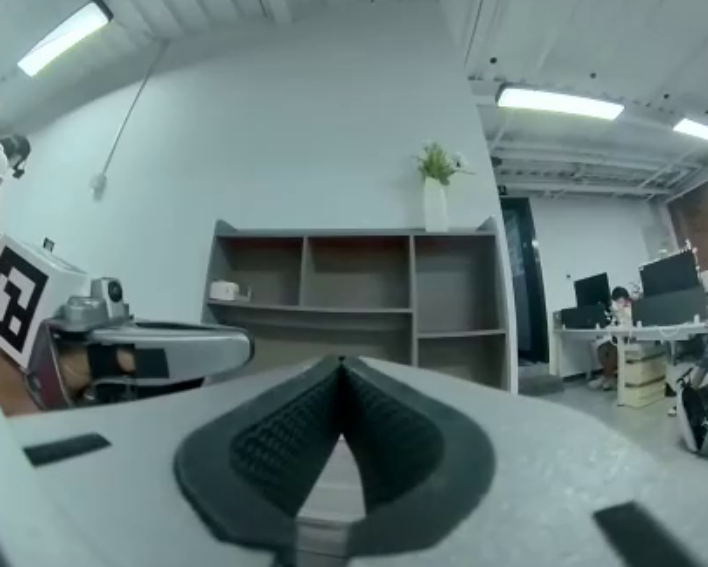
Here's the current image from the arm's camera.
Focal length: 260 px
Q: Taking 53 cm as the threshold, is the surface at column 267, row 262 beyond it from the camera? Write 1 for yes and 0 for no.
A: 1
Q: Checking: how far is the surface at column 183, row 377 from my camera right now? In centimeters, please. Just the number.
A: 14.1
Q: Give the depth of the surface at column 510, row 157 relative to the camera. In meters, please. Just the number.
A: 2.524
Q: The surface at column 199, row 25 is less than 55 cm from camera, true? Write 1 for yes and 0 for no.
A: 0
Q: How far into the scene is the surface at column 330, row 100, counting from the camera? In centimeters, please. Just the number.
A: 98.6
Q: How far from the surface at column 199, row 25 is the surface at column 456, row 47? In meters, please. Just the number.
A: 1.810
